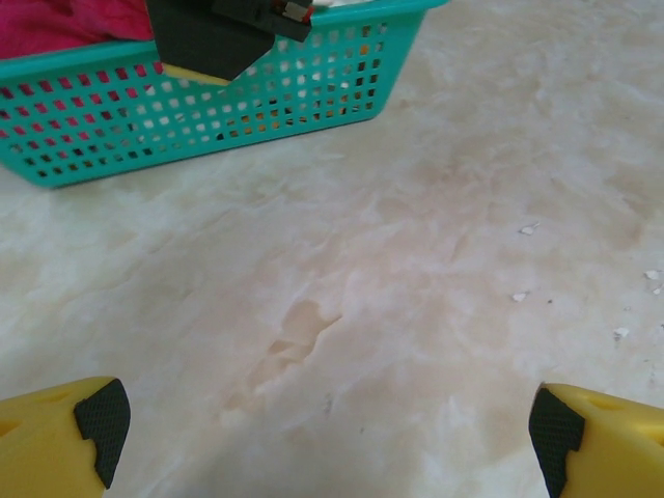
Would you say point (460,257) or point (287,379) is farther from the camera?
Point (460,257)

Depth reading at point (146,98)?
256 mm

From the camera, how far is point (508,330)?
226 mm

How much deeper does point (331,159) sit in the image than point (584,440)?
238 mm

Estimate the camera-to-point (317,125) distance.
324 mm

